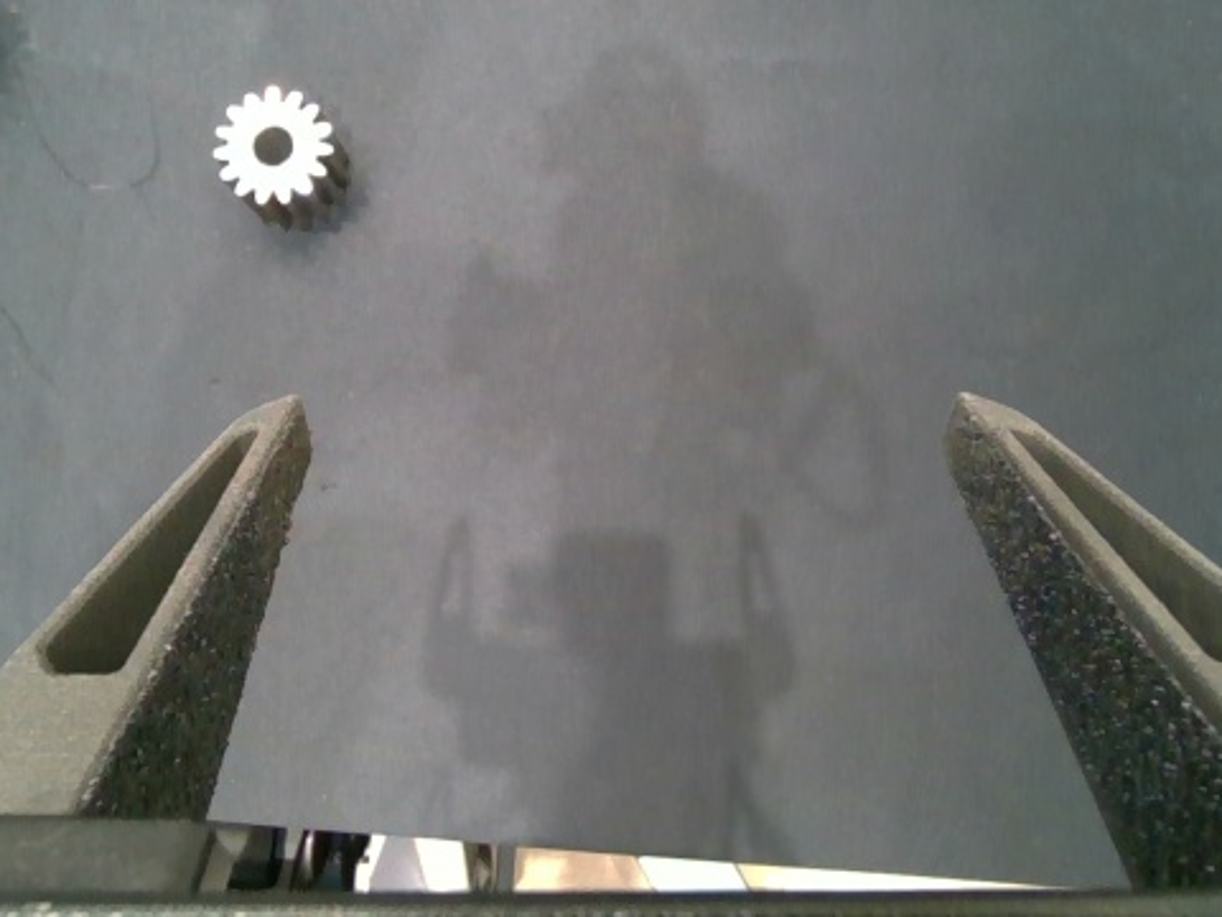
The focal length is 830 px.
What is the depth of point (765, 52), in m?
0.314
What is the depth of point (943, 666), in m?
0.298
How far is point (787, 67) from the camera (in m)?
0.313
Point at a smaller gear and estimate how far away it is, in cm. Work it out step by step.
Position in the image: (281, 154)
Endpoints: (237, 195), (327, 120)
Apparent size = √((327 - 237)² + (195 - 120)²) = 117 px
Physical size ≈ 4.1 cm
Depth = focal length · physical size / apparent size = 830 · 4.1 / 117 = 29.1 cm
